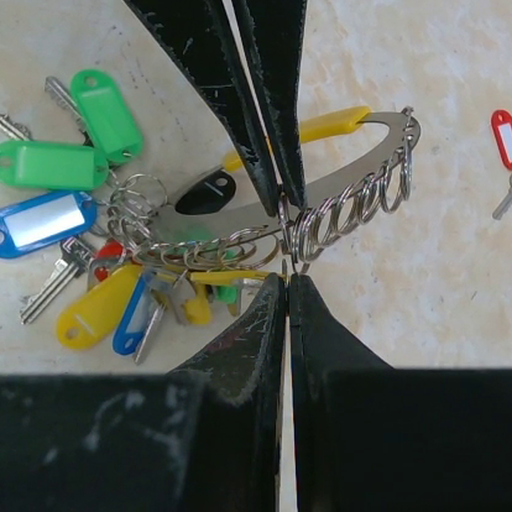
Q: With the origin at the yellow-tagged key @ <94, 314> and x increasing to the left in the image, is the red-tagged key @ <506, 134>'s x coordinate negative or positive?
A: Negative
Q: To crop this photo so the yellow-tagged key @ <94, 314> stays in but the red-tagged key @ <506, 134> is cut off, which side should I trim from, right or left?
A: Right
